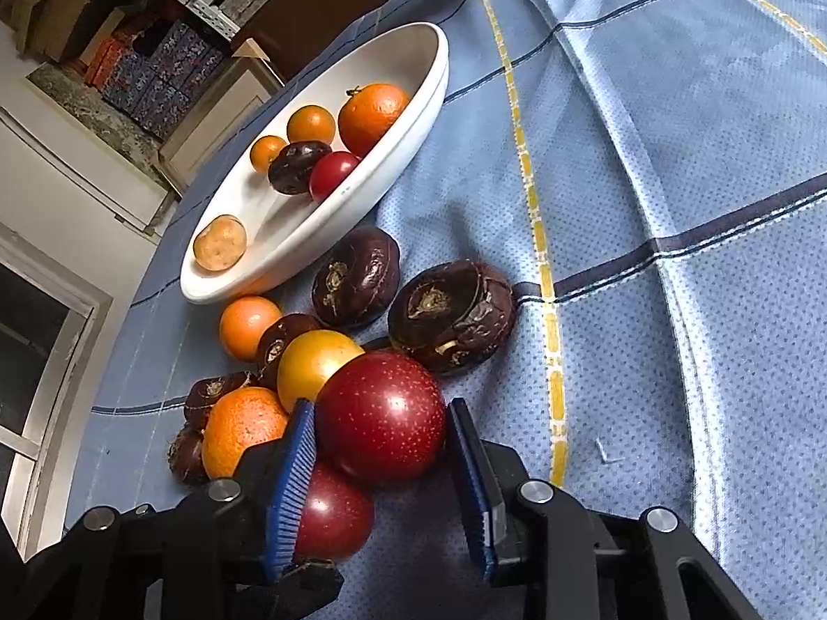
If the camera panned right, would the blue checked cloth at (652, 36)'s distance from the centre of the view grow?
No.
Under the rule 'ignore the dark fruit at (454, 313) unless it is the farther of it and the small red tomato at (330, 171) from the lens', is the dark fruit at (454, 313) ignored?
Yes.
